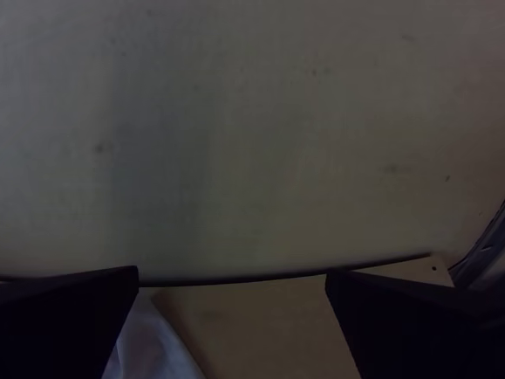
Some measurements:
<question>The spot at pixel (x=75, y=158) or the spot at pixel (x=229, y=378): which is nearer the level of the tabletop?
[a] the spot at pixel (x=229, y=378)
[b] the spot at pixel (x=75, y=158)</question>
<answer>a</answer>
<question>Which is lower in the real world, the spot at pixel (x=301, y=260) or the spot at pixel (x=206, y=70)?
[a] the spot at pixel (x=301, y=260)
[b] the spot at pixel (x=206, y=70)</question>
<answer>a</answer>
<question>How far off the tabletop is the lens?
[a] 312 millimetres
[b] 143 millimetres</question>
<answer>a</answer>
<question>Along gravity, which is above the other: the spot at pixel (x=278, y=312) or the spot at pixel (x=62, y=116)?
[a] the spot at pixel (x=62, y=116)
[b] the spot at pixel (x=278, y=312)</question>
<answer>a</answer>
